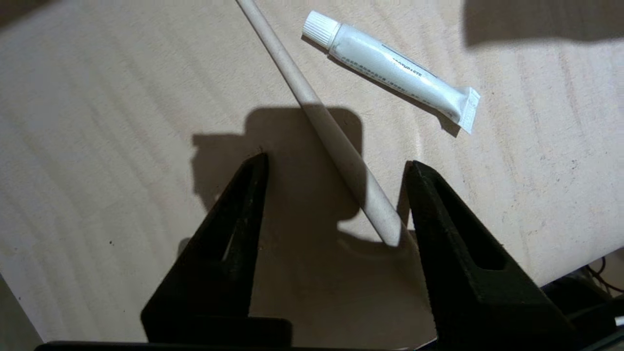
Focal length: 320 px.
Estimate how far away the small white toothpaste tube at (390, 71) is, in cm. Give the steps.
True span: about 1.1 cm
Edges: (384, 83), (401, 53)
Apparent span = sqrt((401 - 384)^2 + (83 - 53)^2) = 34 px
Distance from the camera = focal length * true span / apparent span = 320 * 1.1 / 34 = 10.4 cm
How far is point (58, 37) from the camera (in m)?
0.108
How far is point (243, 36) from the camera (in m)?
0.112
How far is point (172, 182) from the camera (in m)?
0.120
